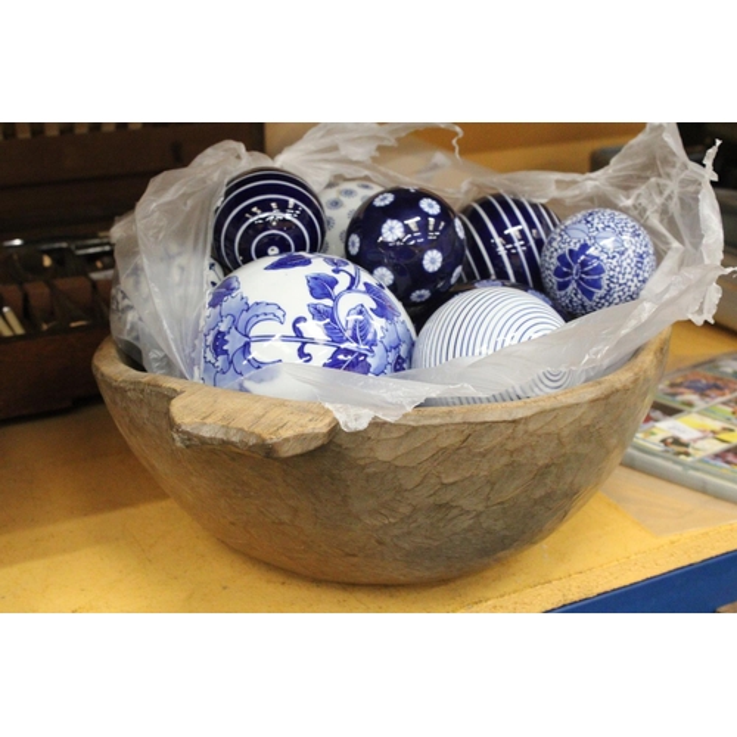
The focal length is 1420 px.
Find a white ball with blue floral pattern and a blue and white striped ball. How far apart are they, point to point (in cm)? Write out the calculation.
White ball with blue floral pattern: pixel (301, 323), depth ≈ 93.8 cm
Blue and white striped ball: pixel (488, 335), depth ≈ 97.0 cm
Gap in the image plane ≈ 12.7 cm
Depth gap = 97.0 - 93.8 = 3.2 cm
Distance = √(gap in the image plane² + depth gap²) = √(12.7² + 3.2²) = 13.1 cm
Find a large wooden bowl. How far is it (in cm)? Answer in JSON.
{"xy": [376, 469], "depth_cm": 88.0}
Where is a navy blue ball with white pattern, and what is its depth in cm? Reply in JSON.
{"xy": [409, 242], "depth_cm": 103.2}
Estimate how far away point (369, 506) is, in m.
0.897
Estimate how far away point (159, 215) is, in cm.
108.4
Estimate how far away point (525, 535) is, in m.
0.950
